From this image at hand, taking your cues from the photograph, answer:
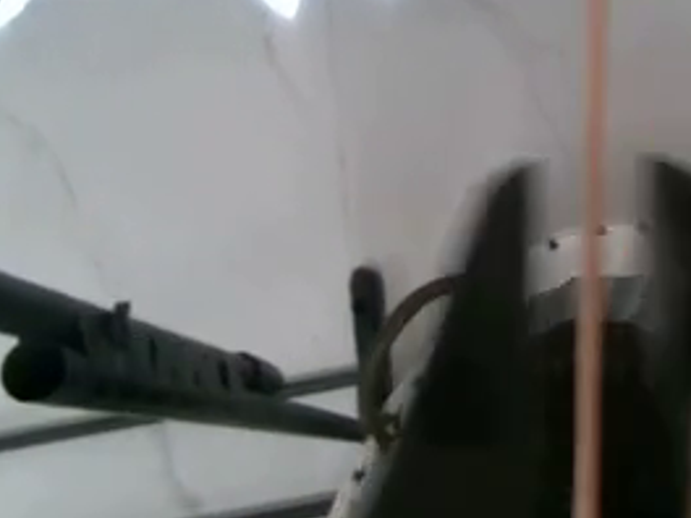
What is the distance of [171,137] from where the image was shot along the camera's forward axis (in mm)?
1179

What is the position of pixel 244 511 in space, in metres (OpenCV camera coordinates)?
(-0.111, 0.297, 1.057)

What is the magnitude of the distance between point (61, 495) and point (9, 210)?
37.2 centimetres

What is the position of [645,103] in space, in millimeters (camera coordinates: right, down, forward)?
(398, -207, 1063)

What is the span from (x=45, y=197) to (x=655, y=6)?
0.853 metres

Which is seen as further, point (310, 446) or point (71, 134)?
point (71, 134)

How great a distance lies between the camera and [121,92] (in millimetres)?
1205

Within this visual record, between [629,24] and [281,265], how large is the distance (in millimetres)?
566

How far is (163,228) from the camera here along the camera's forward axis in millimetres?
1156

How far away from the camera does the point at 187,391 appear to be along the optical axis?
472mm

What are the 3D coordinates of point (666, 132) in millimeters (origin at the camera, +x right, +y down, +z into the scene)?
(423, -167, 1052)

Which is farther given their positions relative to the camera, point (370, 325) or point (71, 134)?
point (71, 134)

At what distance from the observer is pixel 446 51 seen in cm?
113.0

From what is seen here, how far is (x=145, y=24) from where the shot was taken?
1.217 m

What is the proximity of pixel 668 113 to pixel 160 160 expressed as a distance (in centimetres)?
67.6

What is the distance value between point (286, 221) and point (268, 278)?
0.254 ft

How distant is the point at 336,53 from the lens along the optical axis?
115.8 cm

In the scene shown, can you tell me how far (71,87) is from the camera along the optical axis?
122.0cm

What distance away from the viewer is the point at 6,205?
120.4 centimetres

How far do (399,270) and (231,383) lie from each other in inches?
22.04
